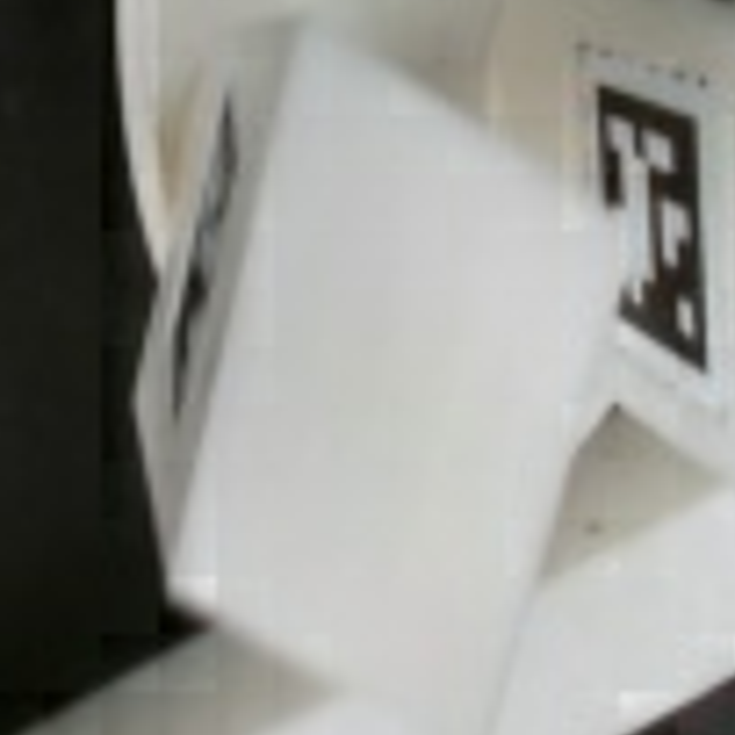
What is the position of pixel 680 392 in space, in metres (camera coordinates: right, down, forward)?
(0.043, 0.002, 0.167)

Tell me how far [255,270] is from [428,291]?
0.02 metres

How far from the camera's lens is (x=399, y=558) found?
0.394 ft

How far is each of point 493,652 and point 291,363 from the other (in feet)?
0.09

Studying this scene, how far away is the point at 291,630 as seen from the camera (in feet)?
0.39

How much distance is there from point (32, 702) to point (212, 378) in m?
0.12

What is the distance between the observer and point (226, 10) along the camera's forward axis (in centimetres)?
19.8

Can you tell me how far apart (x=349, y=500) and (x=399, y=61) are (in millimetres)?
100

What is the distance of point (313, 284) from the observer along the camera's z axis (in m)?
0.11

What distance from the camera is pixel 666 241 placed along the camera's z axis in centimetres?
16.4

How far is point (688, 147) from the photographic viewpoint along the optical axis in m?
0.16

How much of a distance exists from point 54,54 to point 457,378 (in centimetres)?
11.1

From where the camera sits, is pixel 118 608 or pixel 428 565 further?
pixel 118 608

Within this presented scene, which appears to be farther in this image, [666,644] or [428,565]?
[666,644]

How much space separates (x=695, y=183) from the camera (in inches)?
6.15

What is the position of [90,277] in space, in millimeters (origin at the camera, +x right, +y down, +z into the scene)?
(-52, -9, 209)

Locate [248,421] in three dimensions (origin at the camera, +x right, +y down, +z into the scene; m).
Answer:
(-0.012, 0.003, 0.114)

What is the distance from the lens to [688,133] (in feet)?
0.51

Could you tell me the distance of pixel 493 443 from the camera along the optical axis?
12.0cm

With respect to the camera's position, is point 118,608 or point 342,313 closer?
point 342,313

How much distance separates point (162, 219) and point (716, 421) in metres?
0.09
